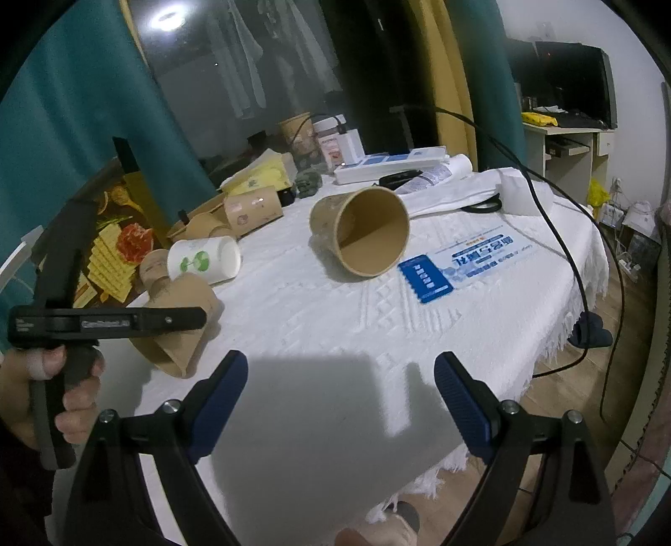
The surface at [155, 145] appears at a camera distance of 37.0 centimetres.
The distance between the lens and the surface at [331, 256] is 27.2 centimetres.
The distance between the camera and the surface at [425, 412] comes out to 12.6 centimetres.
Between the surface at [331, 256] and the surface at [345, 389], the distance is 15.1 centimetres.
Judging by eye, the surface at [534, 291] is 15.3 centimetres from the camera.
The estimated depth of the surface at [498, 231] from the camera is 21.3 centimetres.
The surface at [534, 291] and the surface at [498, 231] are 8.2 centimetres apart.
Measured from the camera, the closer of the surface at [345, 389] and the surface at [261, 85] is the surface at [345, 389].
